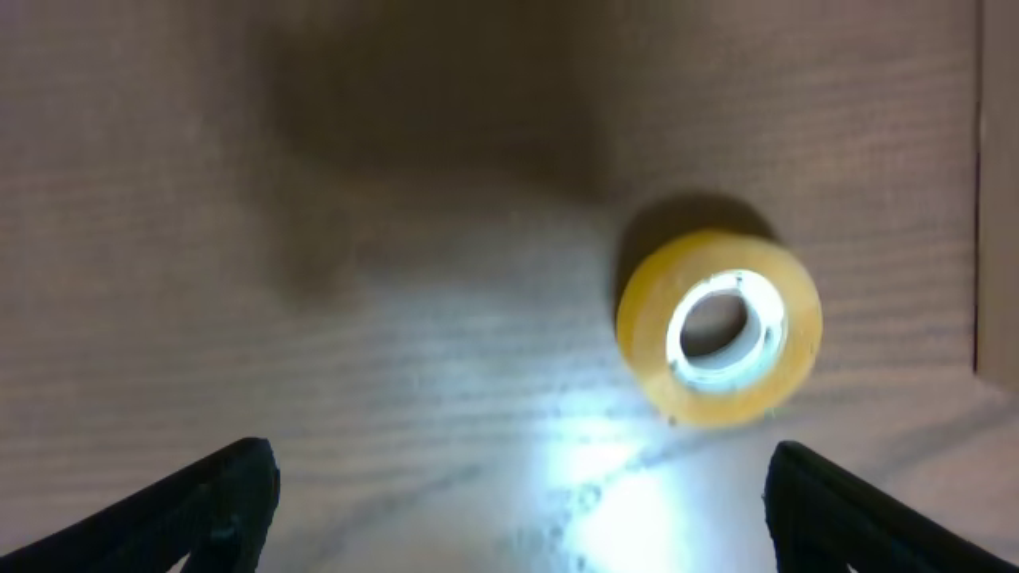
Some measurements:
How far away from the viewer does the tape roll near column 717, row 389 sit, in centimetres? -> It's about 15.4 cm away.
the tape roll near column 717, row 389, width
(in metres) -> Something like 0.056 m.
